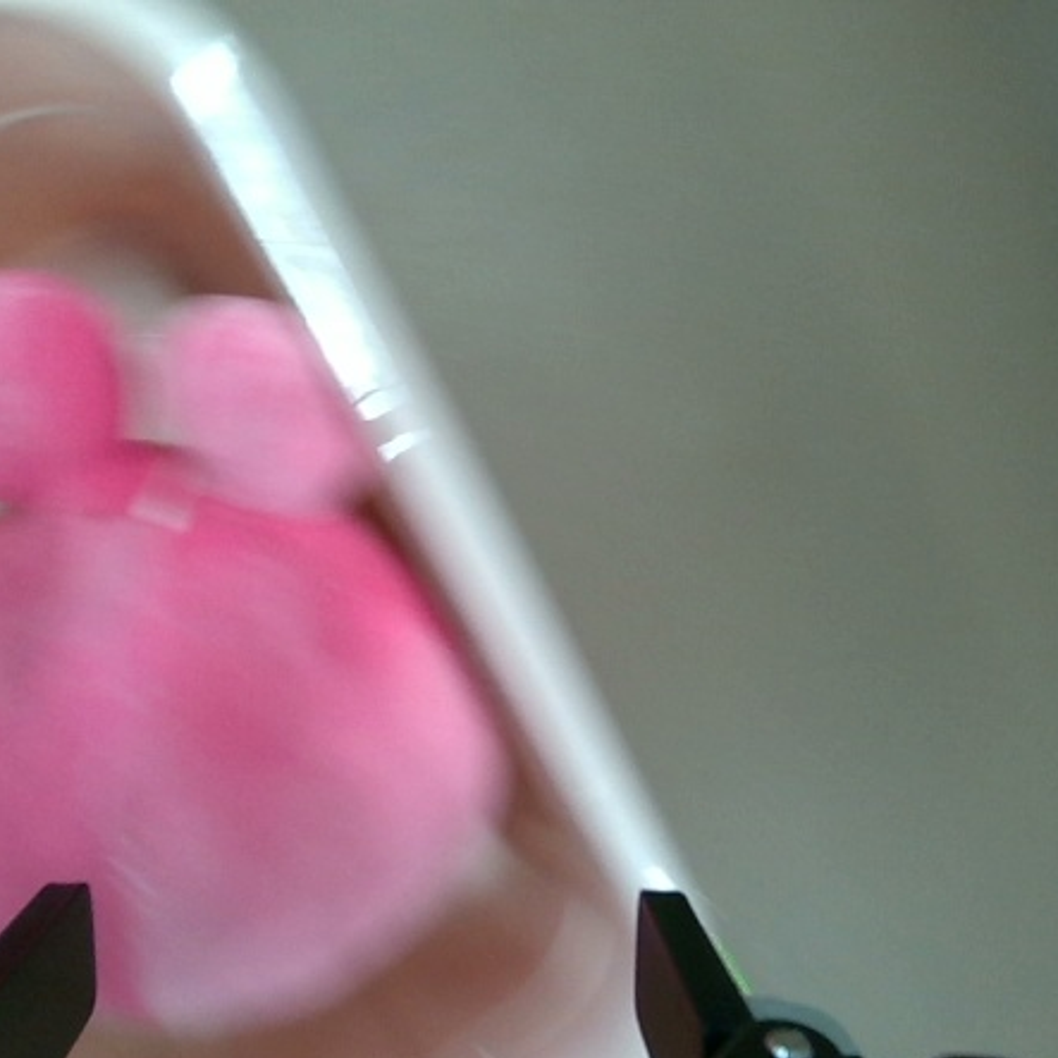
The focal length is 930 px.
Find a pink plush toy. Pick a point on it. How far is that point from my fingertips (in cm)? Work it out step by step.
Where the fingertips would meet: pixel (375, 913), depth ≈ 16.4 cm
Pink plush toy: pixel (177, 691), depth ≈ 20.9 cm
Ahead = object depth - fingertip depth = 20.9 - 16.4 = 4.5 cm
Right of the fingertips ≈ -4.7 cm
Down from the fingertips ≈ -3.4 cm
Distance = √(ahead² + right² + down²) = √(4.5² + (-4.7)² + (-3.4)²) = 7.3 cm
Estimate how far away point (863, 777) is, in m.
0.405
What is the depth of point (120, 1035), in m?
0.369
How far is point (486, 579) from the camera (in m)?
0.236
